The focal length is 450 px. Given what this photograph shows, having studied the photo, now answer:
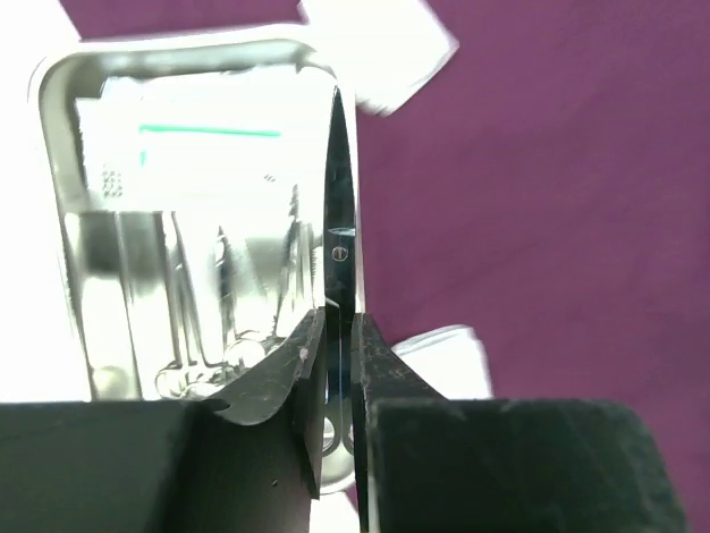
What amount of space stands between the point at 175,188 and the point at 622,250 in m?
0.253

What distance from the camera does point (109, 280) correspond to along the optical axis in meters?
0.273

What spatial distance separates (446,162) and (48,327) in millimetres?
271

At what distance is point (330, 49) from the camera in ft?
0.744

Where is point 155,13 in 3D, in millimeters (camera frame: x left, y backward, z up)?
(109, -243, 139)

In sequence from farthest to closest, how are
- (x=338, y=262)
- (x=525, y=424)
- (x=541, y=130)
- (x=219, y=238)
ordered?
(x=219, y=238) > (x=541, y=130) > (x=338, y=262) > (x=525, y=424)

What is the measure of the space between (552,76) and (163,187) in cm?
22.0

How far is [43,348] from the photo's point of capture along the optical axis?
289 millimetres

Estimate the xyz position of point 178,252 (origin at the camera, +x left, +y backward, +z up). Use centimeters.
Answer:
(10.7, -26.8, 0.9)

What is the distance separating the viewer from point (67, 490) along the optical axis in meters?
0.035

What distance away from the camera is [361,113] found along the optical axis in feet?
0.801

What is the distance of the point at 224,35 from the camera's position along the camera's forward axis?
21.7cm

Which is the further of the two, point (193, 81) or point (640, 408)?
point (193, 81)

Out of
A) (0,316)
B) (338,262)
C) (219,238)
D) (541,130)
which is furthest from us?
(0,316)

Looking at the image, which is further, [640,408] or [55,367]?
[55,367]

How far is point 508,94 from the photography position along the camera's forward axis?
0.236 metres

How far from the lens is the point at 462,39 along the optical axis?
0.763ft

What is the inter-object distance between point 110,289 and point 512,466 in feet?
0.957

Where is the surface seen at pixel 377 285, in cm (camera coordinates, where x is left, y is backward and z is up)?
(-1.3, -26.1, -1.1)

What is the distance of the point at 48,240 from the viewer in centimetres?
27.5

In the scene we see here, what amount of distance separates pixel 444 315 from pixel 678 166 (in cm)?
14.9

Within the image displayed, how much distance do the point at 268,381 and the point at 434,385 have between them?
3.4 cm
